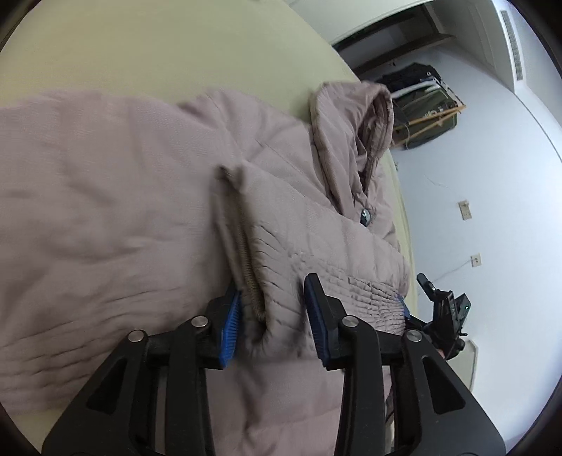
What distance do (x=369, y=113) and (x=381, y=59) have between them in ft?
11.29

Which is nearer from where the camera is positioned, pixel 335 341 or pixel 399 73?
pixel 335 341

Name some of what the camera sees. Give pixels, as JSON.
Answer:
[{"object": "hood", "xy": [354, 140]}, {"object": "bed", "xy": [147, 52]}, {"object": "puffy mauve hooded jacket", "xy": [116, 196]}]

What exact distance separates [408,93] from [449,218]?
1394 mm

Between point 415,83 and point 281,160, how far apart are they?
2600mm

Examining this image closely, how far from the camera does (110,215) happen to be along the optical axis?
85 millimetres

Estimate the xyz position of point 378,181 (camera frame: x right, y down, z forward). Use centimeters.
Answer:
(19.8, -9.3, 38.5)

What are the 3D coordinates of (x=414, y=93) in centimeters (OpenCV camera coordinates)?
(148.1, -144.8, 165.2)

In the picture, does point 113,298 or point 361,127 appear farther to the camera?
point 361,127

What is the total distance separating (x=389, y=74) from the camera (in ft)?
6.12

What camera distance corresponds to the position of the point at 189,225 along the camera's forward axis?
119 mm

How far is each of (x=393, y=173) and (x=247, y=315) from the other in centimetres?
92.1

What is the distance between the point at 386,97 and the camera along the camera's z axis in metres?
0.36

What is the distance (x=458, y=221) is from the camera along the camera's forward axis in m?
1.45

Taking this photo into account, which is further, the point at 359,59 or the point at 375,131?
the point at 359,59

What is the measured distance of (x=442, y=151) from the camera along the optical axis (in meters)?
1.70

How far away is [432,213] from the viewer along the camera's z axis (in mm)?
1664

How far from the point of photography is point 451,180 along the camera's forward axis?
5.163 feet
